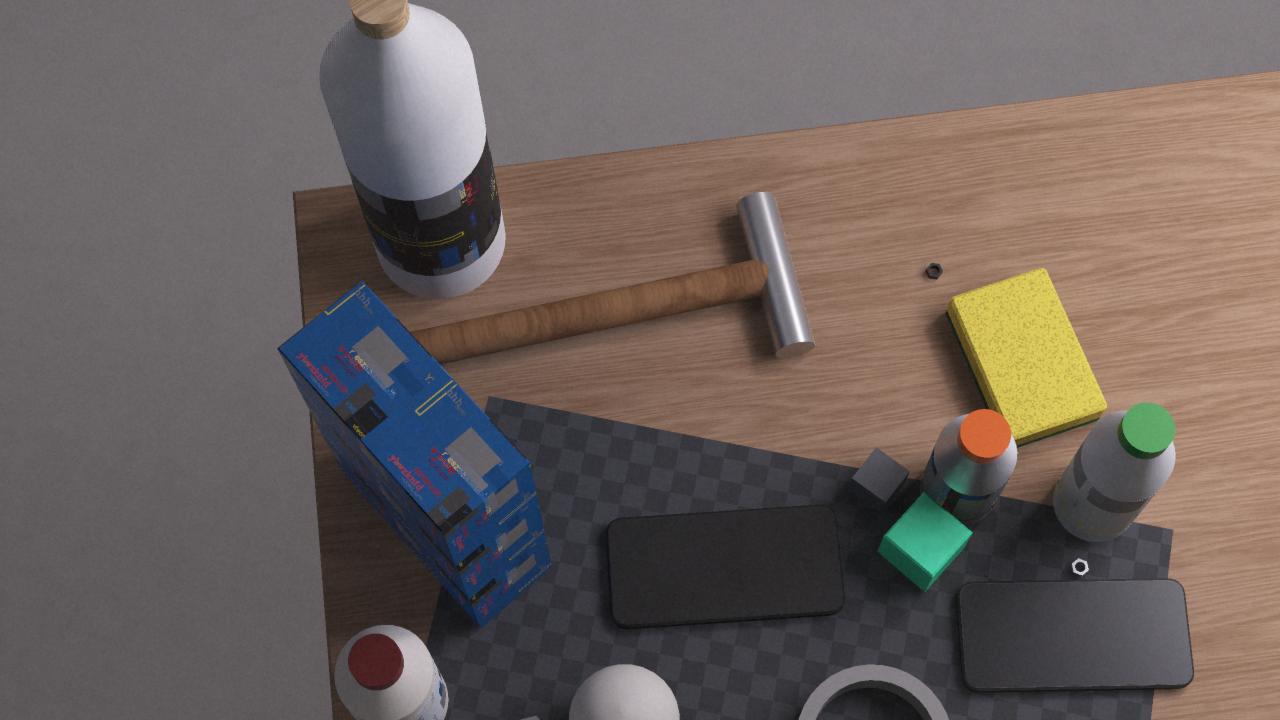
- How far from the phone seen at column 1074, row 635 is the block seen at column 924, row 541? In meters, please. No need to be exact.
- Looks like 0.1 meters.
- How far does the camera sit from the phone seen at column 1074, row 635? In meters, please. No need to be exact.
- About 1.2 meters from the camera.
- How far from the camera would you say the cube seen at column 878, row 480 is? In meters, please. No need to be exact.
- The camera is 1.2 meters from the cube seen at column 878, row 480.
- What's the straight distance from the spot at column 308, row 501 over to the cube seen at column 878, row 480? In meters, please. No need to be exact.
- Looks like 1.1 meters.
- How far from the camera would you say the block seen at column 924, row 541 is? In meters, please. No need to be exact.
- 1.2 meters.
